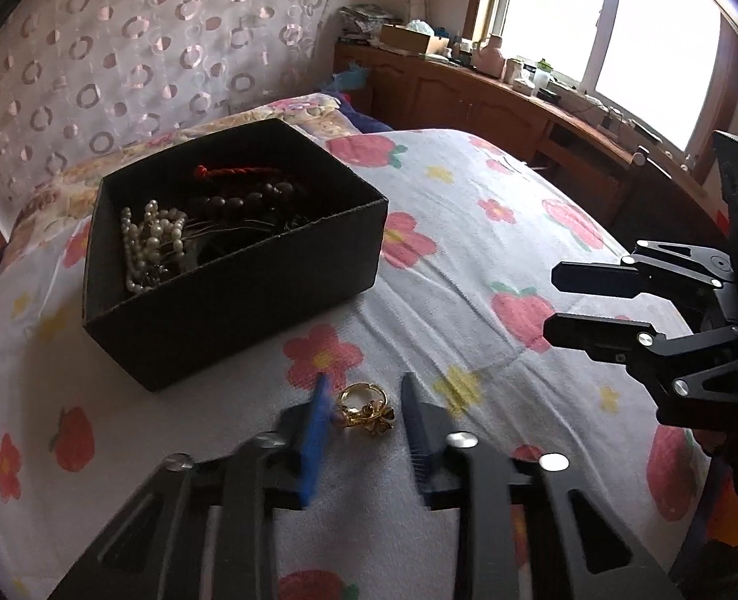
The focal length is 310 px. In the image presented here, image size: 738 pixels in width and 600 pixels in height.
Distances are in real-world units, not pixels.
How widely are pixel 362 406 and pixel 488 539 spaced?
0.085 metres

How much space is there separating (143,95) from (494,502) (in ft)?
6.601

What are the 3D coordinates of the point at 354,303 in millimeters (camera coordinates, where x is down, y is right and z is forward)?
(2, -8, 158)

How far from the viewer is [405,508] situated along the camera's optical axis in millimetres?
99

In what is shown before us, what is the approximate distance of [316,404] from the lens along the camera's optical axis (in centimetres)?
9.7

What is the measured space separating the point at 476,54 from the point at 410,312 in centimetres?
172.5

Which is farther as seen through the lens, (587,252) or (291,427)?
(587,252)

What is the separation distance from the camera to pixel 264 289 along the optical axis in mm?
113

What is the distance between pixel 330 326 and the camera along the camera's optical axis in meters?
0.148

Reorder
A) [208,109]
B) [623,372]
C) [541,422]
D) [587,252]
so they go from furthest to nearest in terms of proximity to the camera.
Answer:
[208,109] → [587,252] → [623,372] → [541,422]

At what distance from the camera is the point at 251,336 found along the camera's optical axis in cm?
12.8

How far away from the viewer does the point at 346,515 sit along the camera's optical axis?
9.5 cm

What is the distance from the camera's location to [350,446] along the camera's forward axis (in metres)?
0.113

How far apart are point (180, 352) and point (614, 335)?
0.181 m

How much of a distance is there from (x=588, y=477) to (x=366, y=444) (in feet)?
0.387

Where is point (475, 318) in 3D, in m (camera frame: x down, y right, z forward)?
(0.010, 0.059, 0.162)

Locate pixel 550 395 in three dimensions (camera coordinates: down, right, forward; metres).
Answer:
(0.049, 0.095, 0.136)

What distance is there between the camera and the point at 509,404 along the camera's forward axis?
5.16 inches

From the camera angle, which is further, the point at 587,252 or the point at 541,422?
the point at 587,252

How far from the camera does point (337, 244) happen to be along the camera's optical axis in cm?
12.0

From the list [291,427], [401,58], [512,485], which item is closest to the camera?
[512,485]

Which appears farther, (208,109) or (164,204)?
(208,109)

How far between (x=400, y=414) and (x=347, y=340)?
0.141 ft
